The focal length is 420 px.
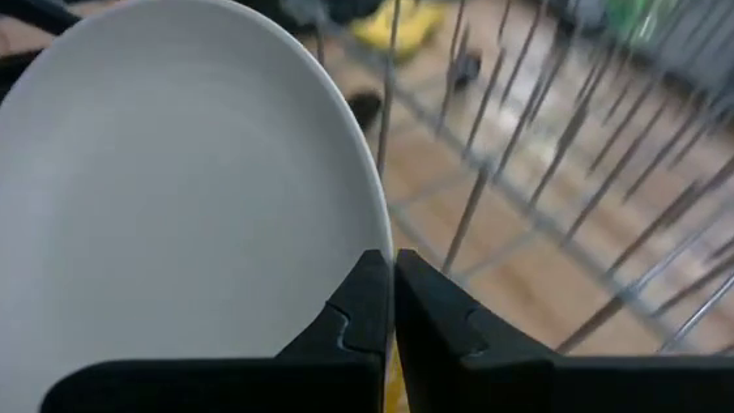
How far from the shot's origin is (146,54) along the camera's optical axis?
14.9 centimetres

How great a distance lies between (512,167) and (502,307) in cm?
14.1

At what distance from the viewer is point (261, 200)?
0.477ft

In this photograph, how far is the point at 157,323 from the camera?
0.154m

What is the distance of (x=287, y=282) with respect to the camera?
140 mm

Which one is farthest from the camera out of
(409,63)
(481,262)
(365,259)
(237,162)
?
(409,63)

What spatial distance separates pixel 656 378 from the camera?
0.117 feet

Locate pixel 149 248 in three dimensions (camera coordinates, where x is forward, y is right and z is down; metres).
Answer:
(0.159, -0.081, 0.016)

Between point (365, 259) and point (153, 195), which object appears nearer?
point (365, 259)

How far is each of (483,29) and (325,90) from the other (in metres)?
0.485

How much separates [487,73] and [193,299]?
422mm

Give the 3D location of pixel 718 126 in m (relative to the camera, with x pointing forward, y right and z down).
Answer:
(0.442, 0.369, -0.084)

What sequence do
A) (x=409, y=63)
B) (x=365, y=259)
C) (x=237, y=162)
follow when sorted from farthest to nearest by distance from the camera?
(x=409, y=63), (x=237, y=162), (x=365, y=259)

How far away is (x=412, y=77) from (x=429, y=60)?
4.0 cm

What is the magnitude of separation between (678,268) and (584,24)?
1.036 ft

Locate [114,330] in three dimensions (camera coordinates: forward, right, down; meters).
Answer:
(0.156, -0.093, 0.045)

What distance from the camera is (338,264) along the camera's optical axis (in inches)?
5.10

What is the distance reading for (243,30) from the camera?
0.134 metres

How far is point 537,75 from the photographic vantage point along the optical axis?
0.481 metres

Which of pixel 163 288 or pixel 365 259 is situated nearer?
pixel 365 259

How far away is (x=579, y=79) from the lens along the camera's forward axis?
48.2 centimetres

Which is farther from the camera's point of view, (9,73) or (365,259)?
(9,73)

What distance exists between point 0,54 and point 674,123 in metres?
0.696
